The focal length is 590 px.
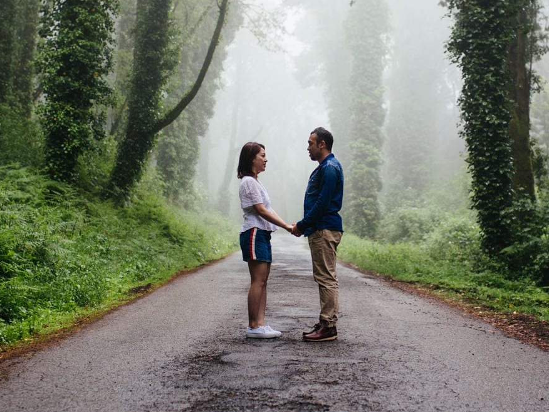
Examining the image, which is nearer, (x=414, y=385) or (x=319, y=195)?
(x=414, y=385)

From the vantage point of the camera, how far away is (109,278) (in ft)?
32.3

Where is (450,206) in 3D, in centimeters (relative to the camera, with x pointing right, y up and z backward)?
(1084, 3, -3582)

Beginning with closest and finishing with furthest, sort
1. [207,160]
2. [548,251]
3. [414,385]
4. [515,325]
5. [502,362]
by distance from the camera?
[414,385]
[502,362]
[515,325]
[548,251]
[207,160]

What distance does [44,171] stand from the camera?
1449cm

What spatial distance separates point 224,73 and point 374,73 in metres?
29.0

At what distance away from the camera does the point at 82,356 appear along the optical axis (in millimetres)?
5209

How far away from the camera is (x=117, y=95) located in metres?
16.4

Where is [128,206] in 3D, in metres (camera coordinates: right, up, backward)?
(-3.92, 0.05, -16.50)

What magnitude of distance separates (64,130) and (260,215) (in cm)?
941

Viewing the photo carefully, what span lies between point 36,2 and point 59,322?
652 inches

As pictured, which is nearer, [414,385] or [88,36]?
[414,385]

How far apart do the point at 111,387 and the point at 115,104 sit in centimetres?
1174

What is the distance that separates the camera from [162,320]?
23.2 feet

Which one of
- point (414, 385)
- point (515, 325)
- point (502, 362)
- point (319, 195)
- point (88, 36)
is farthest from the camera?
point (88, 36)

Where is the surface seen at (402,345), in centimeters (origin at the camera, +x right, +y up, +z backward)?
(126, -134, -584)

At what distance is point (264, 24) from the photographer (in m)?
31.8

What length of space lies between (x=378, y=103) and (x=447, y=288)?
26.8 meters

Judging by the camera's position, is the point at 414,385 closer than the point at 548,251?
Yes

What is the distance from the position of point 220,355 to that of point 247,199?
173 centimetres

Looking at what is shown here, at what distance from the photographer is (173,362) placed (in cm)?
497

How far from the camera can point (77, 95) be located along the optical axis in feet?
46.8

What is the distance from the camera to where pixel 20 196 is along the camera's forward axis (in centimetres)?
1101
